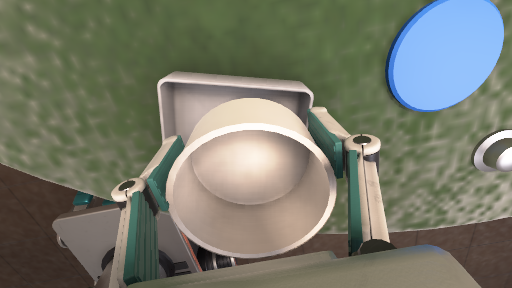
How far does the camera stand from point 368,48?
22.0 centimetres

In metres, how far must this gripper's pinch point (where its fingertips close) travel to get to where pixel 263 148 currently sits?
0.02

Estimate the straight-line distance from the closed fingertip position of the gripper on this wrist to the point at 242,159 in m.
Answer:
0.02

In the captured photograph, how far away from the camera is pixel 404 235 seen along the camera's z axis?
1.44 m

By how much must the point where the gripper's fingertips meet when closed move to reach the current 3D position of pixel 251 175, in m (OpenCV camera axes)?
(0.003, 0.027, 0.026)

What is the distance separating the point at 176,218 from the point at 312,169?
0.337 ft

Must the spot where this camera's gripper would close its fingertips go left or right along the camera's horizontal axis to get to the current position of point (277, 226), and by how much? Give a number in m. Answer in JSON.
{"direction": "right", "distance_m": 0.024}

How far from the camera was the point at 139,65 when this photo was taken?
219 mm

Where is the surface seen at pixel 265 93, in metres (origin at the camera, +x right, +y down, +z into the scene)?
(0.009, -0.050, 0.232)

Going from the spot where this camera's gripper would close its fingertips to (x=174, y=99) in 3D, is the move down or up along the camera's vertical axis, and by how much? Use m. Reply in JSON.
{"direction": "up", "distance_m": 0.043}

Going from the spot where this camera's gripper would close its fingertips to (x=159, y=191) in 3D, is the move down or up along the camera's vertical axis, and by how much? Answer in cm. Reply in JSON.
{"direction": "down", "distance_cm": 2.7}

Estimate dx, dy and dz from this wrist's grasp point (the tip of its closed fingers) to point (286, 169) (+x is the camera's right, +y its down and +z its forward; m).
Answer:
(0.033, 0.021, 0.024)

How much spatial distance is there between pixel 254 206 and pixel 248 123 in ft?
0.36

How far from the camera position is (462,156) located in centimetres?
27.6

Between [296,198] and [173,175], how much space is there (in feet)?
0.34

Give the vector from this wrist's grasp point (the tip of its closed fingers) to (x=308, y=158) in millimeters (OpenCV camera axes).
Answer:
(50, 12, 19)

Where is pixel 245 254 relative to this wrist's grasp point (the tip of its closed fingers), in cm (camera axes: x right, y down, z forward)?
(0.0, 7.8, -0.7)

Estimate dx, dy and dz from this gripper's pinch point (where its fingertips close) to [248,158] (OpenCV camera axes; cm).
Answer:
(0.1, 1.2, 1.8)

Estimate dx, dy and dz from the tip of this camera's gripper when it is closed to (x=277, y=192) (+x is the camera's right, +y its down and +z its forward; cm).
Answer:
(2.6, 4.3, 3.5)

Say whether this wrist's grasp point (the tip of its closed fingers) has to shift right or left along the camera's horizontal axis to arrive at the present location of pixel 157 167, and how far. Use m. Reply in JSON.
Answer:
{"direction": "left", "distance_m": 0.052}
